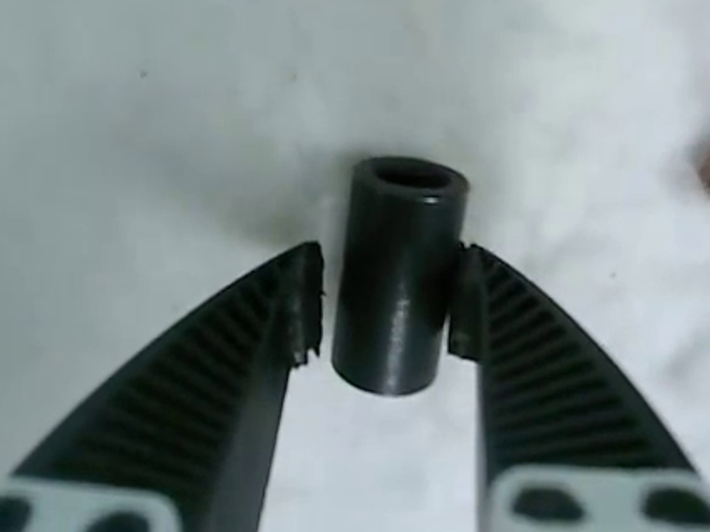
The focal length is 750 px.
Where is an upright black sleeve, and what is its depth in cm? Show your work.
Location: (396, 273)
Endpoints: (384, 396), (414, 158)
Size in pixels = √((414 − 384)² + (396 − 158)²) = 240 px
Real size ≈ 4.0 cm
Depth = focal length × real size ÷ size in pixels = 750 × 4.0 ÷ 240 = 12.5 cm
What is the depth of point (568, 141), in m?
0.132
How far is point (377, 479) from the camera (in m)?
0.156
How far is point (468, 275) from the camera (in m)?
0.118
